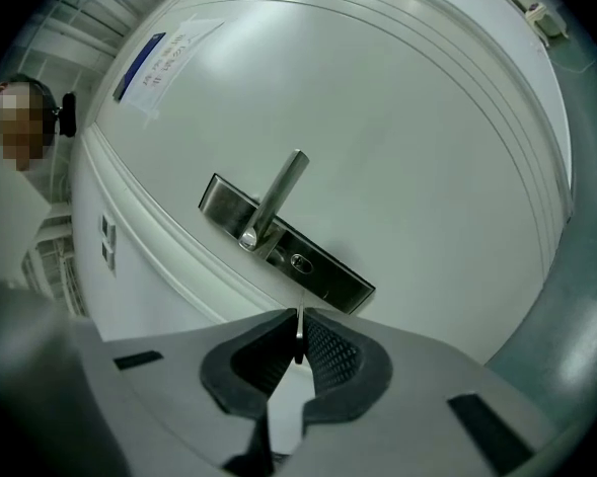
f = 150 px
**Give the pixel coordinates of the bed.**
No bed visible.

